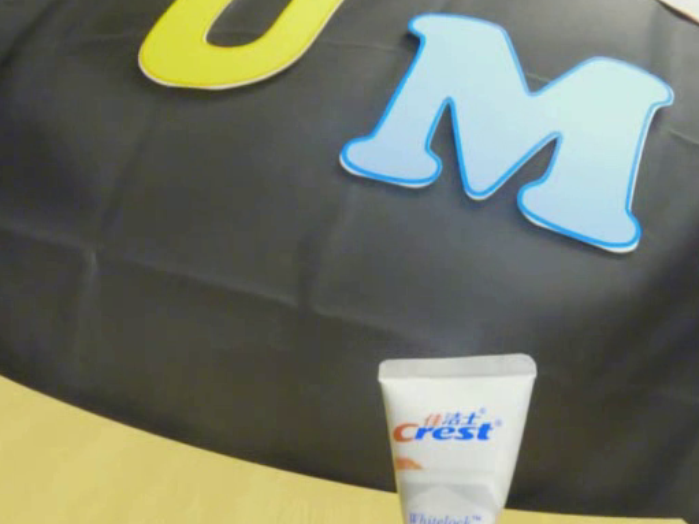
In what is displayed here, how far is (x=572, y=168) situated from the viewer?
559 millimetres

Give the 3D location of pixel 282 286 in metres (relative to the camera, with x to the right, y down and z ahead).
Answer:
(-0.089, 0.034, 0.580)

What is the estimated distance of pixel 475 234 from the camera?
1.926 ft

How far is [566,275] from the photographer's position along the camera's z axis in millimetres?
566

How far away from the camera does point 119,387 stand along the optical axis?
0.56 m

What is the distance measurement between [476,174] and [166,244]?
0.44 m

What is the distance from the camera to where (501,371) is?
8.7cm

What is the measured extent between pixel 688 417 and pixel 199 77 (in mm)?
1018

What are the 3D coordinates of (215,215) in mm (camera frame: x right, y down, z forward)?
(-186, -79, 588)

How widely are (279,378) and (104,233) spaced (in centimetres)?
36.3

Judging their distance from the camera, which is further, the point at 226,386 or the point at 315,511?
the point at 226,386

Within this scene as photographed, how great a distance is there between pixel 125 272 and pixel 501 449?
2.013ft

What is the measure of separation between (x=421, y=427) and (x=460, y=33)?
68.9 cm

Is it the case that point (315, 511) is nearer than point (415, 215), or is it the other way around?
point (315, 511)

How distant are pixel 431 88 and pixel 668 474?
2.706 feet

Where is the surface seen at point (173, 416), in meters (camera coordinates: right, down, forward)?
(-0.265, 0.229, 0.561)

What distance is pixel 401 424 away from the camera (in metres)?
0.09

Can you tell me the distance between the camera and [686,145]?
0.54 m

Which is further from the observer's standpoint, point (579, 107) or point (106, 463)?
point (579, 107)

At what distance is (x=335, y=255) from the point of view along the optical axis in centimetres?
58.5

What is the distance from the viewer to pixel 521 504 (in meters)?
0.54
